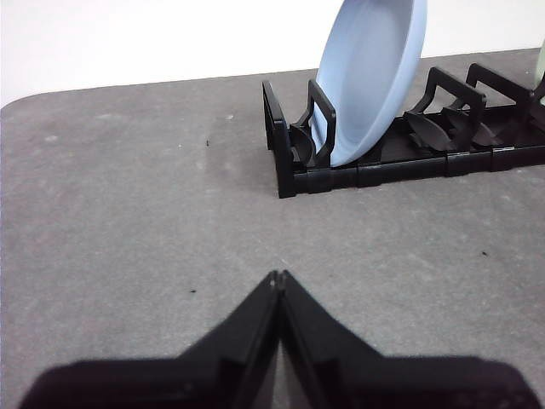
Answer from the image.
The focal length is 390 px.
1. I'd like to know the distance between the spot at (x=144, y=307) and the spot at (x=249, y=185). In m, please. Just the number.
0.164
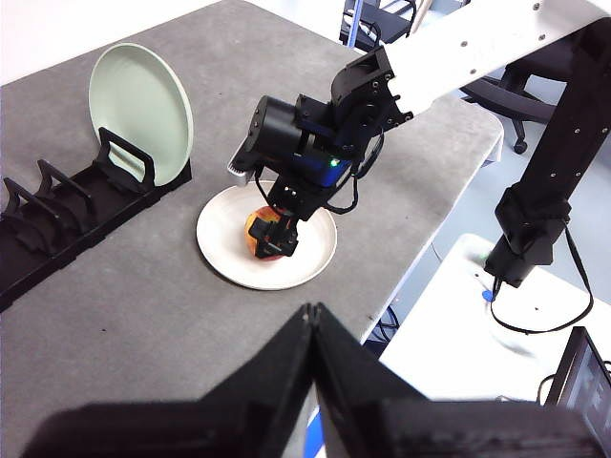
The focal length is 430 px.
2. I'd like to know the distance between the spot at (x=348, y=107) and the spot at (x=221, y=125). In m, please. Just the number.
0.454
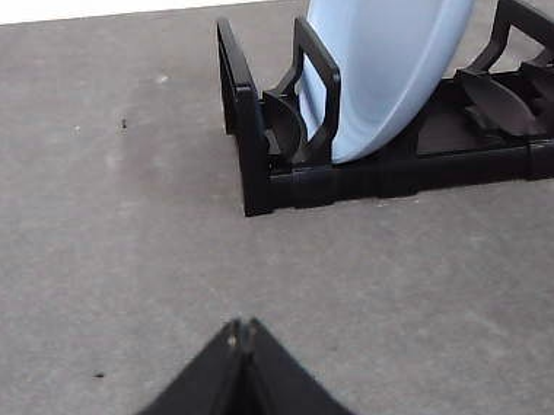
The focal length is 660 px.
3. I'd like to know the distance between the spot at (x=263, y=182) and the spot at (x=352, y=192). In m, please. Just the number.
0.053
